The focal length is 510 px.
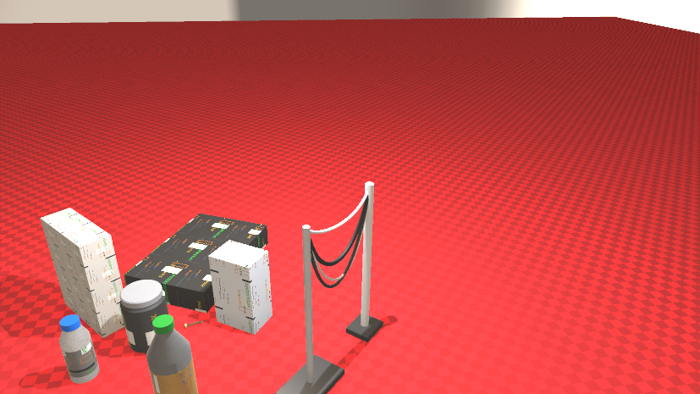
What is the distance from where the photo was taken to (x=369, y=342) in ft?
3.343

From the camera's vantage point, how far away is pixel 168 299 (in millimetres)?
1111

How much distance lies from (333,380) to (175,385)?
0.891 ft

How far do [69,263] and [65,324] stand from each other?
6.27 inches

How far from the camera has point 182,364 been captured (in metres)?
0.791

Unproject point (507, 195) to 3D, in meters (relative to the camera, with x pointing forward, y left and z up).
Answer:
(1.625, -0.506, 0.006)

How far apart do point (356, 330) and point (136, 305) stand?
42.0cm

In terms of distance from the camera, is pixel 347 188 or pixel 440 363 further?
pixel 347 188

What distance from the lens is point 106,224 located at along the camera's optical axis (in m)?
1.422

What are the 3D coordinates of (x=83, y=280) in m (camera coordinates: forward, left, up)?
(0.975, 0.507, -0.158)

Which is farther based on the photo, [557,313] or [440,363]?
[557,313]

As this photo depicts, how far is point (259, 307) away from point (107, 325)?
30.2 cm

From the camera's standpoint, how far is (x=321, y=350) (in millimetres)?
998

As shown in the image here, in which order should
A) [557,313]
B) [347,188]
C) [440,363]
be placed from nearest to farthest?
[440,363] → [557,313] → [347,188]

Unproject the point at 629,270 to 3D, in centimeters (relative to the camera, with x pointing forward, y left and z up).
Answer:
(125.6, -69.5, -18.3)

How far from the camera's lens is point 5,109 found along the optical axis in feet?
7.676

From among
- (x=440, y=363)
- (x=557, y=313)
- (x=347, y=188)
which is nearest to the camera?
(x=440, y=363)

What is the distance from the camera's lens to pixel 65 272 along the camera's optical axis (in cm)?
103.3

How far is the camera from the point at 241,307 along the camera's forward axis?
101.7 centimetres

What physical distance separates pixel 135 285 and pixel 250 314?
0.743ft

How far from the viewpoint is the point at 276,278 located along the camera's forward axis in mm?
1209

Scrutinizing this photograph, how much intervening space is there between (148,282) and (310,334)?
0.352 meters
